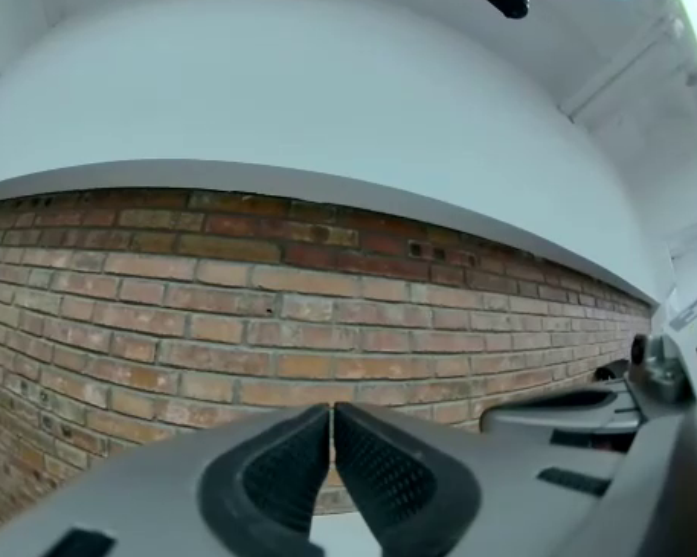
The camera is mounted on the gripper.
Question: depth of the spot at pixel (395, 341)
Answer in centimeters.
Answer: ~49.1 centimeters

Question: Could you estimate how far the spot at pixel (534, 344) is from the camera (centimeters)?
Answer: ~61.8 centimeters

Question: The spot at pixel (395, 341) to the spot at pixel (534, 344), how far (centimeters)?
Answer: ~51.5 centimeters

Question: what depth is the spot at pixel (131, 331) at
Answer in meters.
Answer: ~0.342 meters

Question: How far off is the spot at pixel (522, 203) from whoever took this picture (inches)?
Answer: ~21.3 inches

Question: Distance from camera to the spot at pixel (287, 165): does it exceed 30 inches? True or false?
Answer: False

